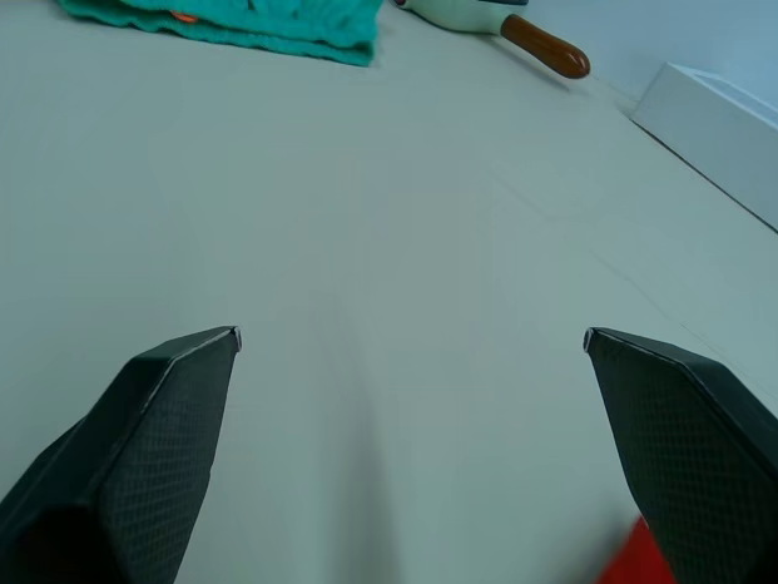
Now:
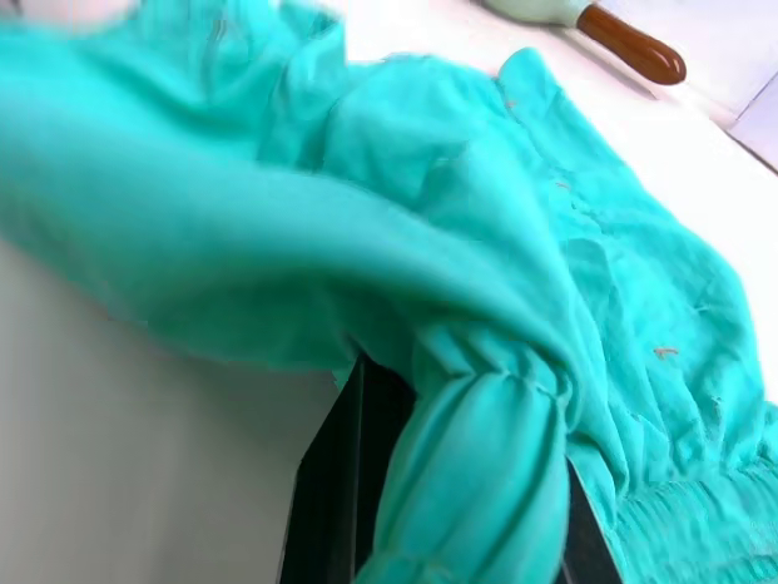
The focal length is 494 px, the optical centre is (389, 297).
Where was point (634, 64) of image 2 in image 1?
[550, 64]
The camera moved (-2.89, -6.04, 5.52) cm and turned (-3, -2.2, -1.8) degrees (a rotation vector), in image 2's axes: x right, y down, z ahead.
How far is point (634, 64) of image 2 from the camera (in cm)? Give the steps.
In image 1: (550, 64)
Lens distortion: small
Without the rotation = (550, 64) rotated by (3, 2.2, 1.8) degrees = (584, 34)
Parallax in x = 584 - 634 = -50 px
Pixels from centre = 584 - 389 = 195 px
Depth = (focal length * move right - pixels from centre * move ahead) / parallax = (494 * (-2.89) - 195 * 5.52) / (-50) = (-1427.66 - 1076.4) / (-50) = -2504.06 / (-50) = 50.1 cm
